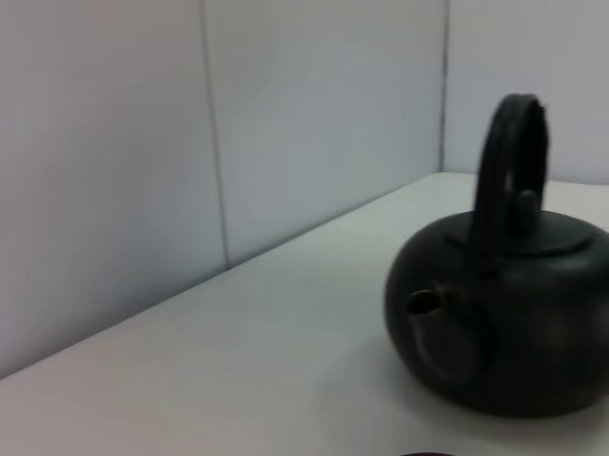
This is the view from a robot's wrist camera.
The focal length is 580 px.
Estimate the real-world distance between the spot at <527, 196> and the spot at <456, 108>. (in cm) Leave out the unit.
49.9
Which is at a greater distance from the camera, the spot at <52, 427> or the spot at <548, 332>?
spot at <52, 427>
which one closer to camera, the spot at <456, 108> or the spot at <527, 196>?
spot at <527, 196>
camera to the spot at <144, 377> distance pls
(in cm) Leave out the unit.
36.0
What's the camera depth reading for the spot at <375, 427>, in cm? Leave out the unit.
30.1
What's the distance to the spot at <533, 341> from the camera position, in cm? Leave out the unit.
26.9
